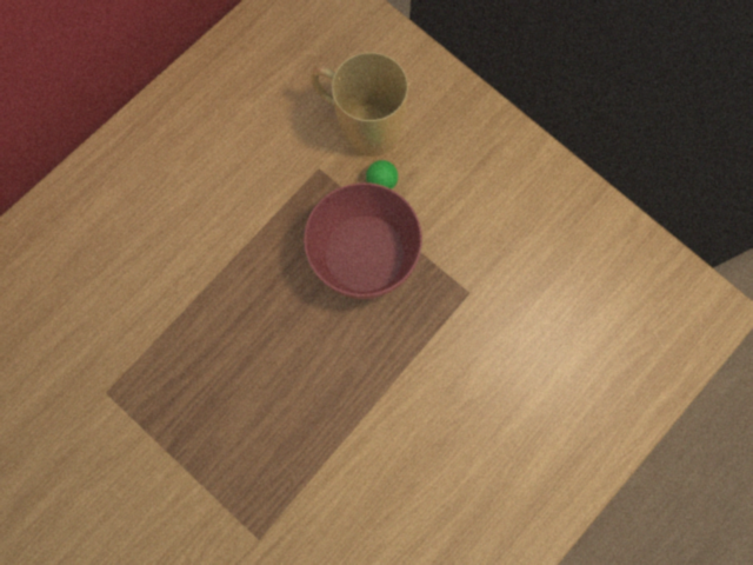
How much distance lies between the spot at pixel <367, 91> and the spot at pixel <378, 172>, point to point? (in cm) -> Approximately 11.1 centimetres.
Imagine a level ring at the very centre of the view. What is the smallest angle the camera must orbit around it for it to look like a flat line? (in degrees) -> Approximately 77 deg.
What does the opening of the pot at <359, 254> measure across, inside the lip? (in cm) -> Approximately 12.8 centimetres.
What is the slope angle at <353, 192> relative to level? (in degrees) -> Approximately 83 deg.
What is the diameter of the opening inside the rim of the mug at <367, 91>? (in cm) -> Approximately 8.2 centimetres.
